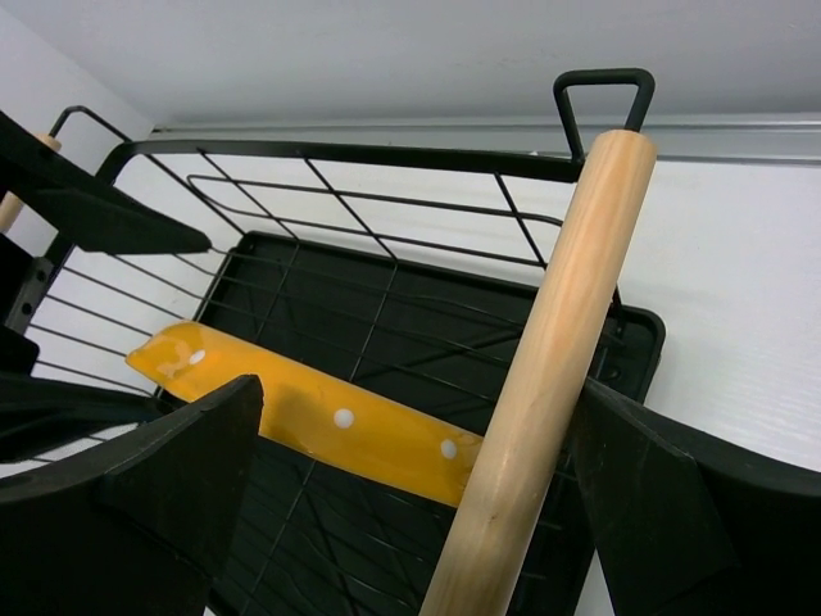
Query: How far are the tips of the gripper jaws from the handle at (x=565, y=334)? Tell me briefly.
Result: Roughly 4.8 cm.
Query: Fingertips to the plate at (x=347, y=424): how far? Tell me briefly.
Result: 2.9 cm in a straight line.
